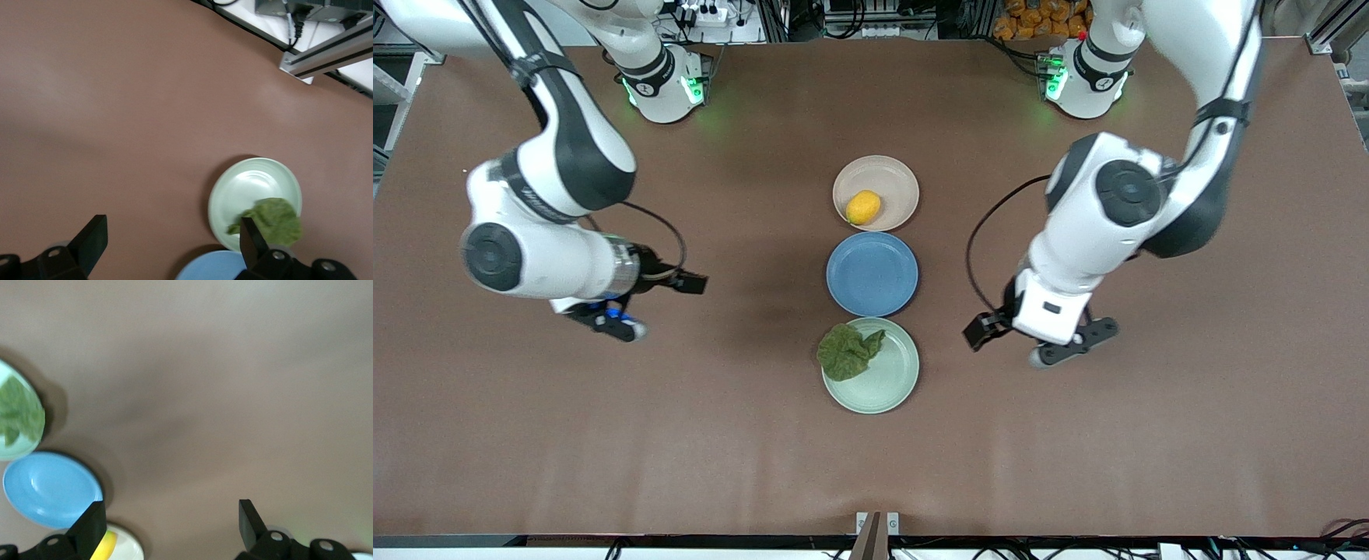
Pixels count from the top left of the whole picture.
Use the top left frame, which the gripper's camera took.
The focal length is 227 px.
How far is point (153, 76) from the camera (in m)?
0.42
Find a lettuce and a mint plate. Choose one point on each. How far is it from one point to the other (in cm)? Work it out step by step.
Lettuce: at (275, 217), depth ≈ 46.3 cm
Mint plate: at (247, 185), depth ≈ 46.4 cm
Offset across the image ≈ 8.7 cm
Depth offset = 46.4 - 46.3 = 0.1 cm
Distance = sqrt(offset across the image^2 + depth offset^2) = sqrt(8.7^2 + 0.1^2) = 8.7 cm
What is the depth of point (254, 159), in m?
0.45
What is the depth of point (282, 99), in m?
0.47
